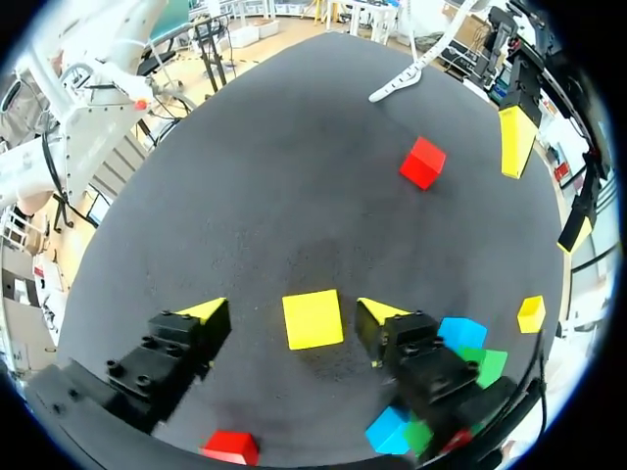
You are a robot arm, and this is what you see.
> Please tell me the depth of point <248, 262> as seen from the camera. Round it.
14 centimetres
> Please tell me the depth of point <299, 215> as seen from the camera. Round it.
15 centimetres
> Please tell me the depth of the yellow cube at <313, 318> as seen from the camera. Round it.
10 centimetres
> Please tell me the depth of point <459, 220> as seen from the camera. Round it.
15 centimetres
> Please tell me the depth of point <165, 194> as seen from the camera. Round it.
16 centimetres
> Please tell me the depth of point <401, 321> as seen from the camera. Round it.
7 centimetres
